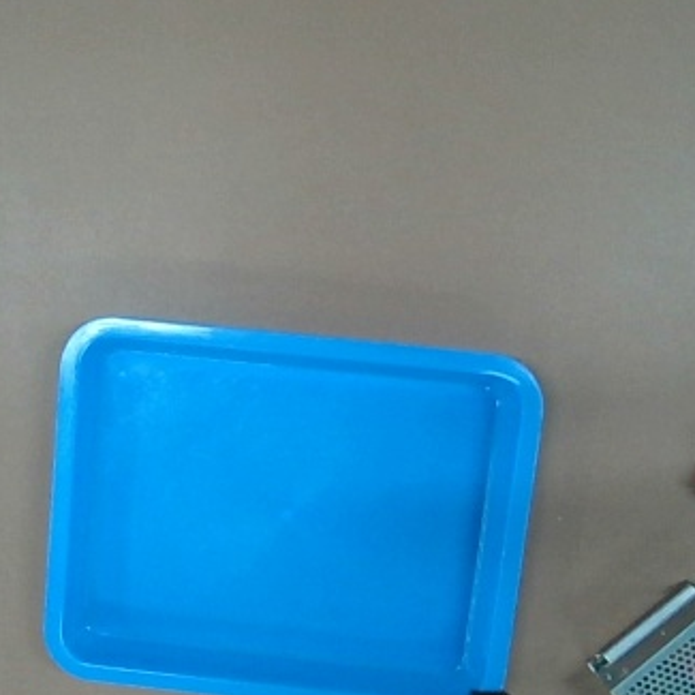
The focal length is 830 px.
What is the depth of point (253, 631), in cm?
62.1
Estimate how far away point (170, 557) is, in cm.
61.6
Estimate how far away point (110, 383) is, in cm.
60.0
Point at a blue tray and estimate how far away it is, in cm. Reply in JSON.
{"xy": [289, 522], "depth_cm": 61.0}
